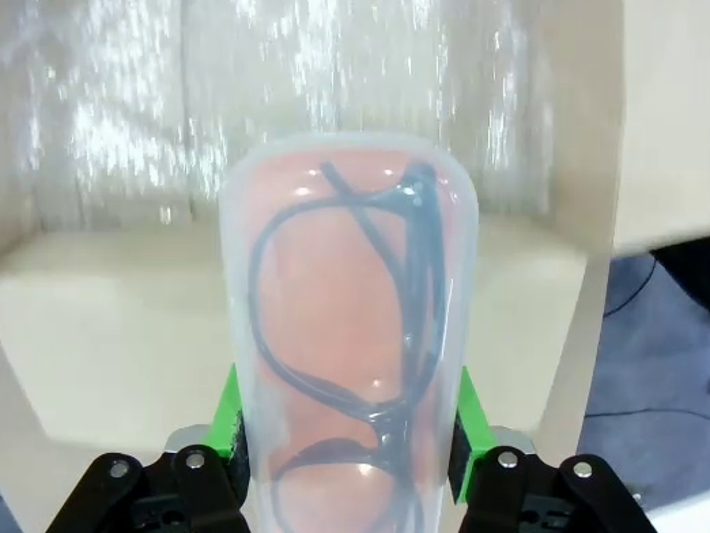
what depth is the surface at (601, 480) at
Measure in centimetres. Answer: 8.9 cm.
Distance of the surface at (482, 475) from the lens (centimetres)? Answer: 9.5 cm.
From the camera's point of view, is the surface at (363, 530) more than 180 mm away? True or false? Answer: False.
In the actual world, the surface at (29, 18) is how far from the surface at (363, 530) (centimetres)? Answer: 35.9 cm.
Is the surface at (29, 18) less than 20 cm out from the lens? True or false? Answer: False.
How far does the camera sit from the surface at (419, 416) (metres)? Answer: 0.117 m.
